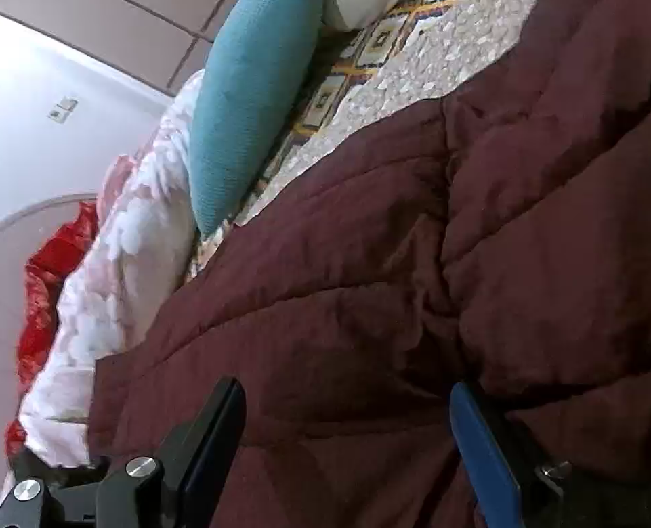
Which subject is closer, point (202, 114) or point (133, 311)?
point (202, 114)

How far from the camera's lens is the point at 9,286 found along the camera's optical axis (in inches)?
45.69

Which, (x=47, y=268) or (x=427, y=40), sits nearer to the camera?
(x=427, y=40)

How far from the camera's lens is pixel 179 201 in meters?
0.811

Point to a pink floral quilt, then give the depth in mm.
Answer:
[125, 256], 718 mm

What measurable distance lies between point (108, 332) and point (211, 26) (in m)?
1.612

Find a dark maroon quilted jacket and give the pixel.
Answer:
[593, 229]

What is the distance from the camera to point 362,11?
48.5 cm

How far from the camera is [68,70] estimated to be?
1.675m

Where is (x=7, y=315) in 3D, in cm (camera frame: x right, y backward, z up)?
(-110.6, -112.2, -16.6)

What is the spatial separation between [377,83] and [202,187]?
32.7 centimetres

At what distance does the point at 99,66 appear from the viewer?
180.3 centimetres

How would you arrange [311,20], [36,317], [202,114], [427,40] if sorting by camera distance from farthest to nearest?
[36,317] → [202,114] → [311,20] → [427,40]

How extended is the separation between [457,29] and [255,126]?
324 millimetres

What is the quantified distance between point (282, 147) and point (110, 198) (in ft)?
2.538

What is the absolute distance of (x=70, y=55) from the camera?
170.7 centimetres

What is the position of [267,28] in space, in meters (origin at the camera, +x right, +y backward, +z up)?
(-0.079, -0.478, 0.307)

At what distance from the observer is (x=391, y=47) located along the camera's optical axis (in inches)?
16.88

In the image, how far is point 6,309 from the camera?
112.7cm
